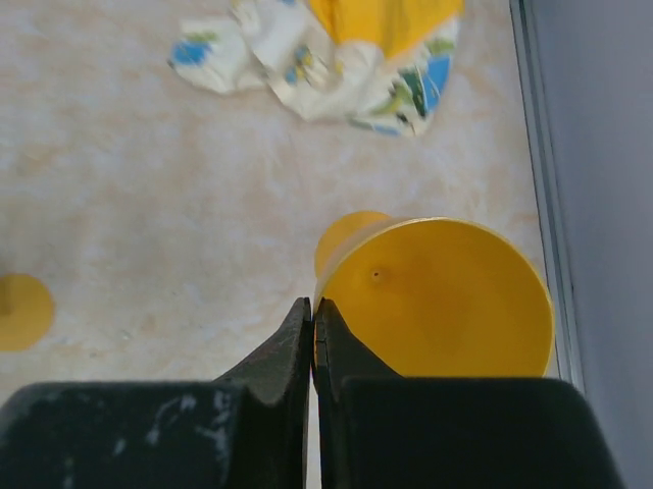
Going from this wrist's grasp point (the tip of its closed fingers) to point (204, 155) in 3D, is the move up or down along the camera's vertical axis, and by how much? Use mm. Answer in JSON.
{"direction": "up", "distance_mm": 119}

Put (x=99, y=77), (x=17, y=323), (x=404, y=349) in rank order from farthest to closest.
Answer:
1. (x=99, y=77)
2. (x=17, y=323)
3. (x=404, y=349)

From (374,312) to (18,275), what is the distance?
0.382 m

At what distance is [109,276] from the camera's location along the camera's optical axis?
398 millimetres

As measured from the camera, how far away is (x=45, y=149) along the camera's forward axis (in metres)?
0.409

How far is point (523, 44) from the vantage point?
0.488 metres

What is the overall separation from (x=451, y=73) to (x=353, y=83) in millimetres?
160

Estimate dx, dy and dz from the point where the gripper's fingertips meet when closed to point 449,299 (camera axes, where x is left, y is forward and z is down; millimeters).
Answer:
(-58, 27, 2)

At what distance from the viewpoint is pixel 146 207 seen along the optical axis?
0.411m

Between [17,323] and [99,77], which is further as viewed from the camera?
[99,77]

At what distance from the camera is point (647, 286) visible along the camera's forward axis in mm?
374

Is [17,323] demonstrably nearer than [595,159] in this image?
Yes

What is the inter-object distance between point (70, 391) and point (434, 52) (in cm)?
45.7

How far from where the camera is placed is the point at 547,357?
0.132 m

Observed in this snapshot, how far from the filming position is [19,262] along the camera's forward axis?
39.2 cm

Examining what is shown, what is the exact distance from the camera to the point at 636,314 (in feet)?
1.269

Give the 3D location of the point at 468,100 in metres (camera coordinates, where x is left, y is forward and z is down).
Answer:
(-0.166, 0.463, -0.172)

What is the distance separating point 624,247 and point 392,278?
337 millimetres

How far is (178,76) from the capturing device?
0.433 m

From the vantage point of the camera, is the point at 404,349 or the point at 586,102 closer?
the point at 404,349

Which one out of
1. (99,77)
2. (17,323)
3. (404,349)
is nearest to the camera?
(404,349)

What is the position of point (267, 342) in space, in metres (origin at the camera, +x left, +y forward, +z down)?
(0.014, 0.097, 0.023)

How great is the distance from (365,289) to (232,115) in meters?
0.315

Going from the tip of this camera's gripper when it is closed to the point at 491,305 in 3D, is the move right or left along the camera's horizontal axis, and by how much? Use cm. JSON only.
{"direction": "right", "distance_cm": 6.9}

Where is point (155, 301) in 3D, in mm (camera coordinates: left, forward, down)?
(171, 399, 53)

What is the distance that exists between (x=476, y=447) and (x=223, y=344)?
0.395 m

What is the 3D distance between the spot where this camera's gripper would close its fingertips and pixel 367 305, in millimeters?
49
